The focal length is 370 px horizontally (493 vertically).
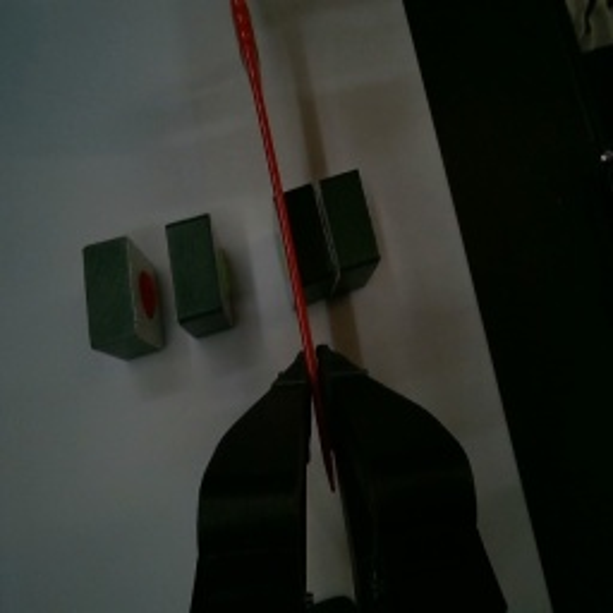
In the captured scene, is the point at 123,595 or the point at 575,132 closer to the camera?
the point at 123,595

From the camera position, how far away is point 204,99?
0.229 metres

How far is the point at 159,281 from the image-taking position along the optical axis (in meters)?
0.208

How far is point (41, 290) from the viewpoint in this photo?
20.4cm

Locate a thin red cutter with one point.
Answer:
(278, 195)

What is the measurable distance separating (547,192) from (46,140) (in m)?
0.307

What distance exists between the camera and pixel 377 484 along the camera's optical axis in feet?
0.236

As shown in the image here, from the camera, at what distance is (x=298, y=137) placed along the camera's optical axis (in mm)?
228

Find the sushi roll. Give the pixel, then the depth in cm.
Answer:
[324, 233], 18.0 cm

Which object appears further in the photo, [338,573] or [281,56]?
[281,56]

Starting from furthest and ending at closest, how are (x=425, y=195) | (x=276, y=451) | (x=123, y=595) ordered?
(x=425, y=195) → (x=123, y=595) → (x=276, y=451)

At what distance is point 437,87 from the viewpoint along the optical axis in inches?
9.48

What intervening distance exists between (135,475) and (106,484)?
0.015 meters

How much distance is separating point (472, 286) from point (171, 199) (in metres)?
0.181

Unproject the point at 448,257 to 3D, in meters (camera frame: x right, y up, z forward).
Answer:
(0.089, 0.023, 0.221)

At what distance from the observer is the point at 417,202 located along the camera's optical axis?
22.6 centimetres

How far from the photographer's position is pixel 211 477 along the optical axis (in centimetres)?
7.4

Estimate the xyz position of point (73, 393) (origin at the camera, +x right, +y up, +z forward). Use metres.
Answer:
(-0.120, -0.034, 0.196)

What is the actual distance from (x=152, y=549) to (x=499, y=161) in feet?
0.859
